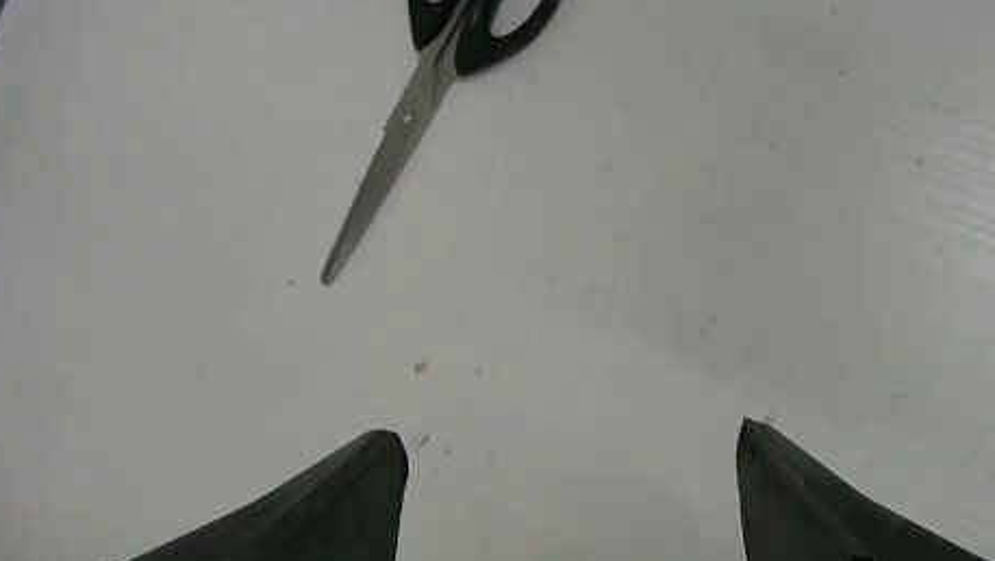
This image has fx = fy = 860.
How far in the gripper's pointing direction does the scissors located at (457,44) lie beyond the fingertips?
about 202 millimeters

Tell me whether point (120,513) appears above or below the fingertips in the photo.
below

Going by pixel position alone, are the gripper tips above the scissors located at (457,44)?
no

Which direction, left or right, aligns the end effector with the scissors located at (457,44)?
left

